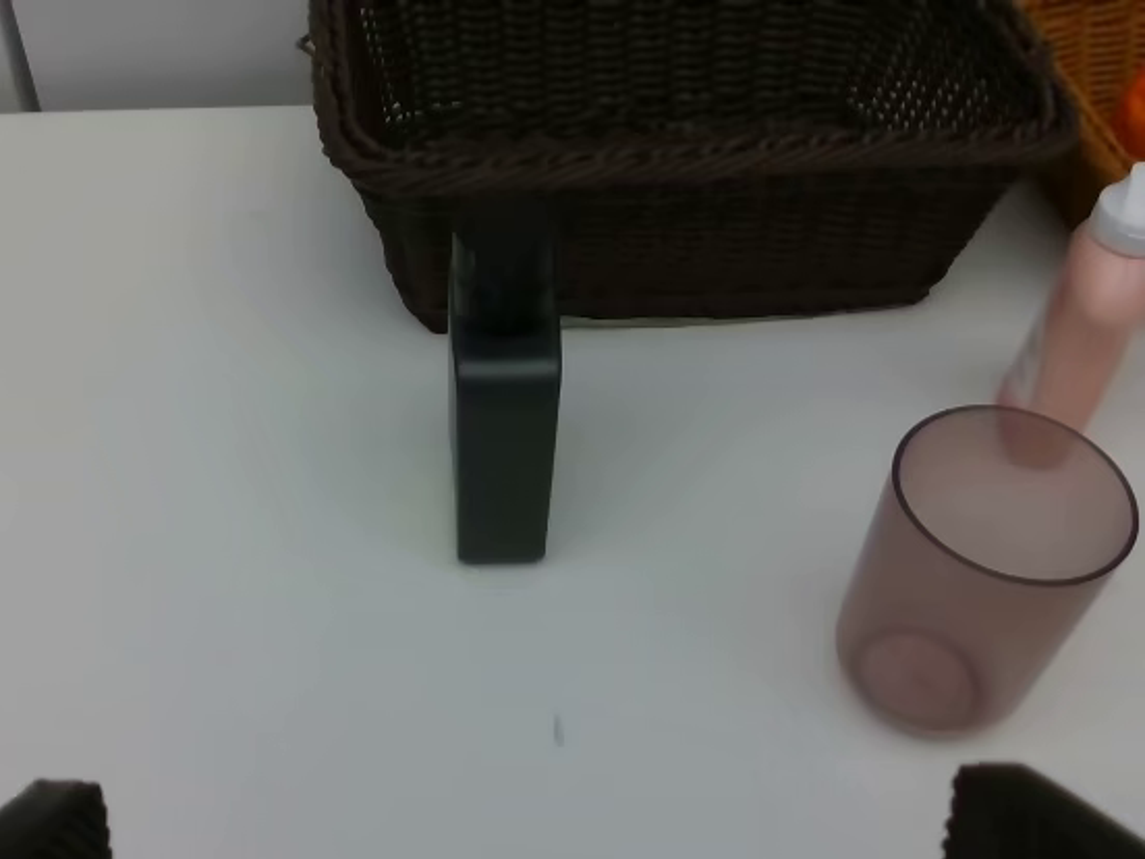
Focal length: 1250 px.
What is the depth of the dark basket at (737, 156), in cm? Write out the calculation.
True size ~ 26.0 cm
Opposite edges: (337, 164), (1027, 164)
Apparent size = 1027 - 337 = 690 px
Depth = focal length * true size / apparent size = 1250 * 26.0 / 690 = 47.1 cm
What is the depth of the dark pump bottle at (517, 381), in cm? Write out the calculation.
True size ~ 3.4 cm
Opposite edges: (450, 383), (558, 380)
Apparent size = sqrt((558 - 450)**2 + (383 - 380)**2) = 108 px
Depth = focal length * true size / apparent size = 1250 * 3.4 / 108 = 39.4 cm
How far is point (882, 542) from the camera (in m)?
0.39
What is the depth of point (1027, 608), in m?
0.35
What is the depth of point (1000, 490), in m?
0.40
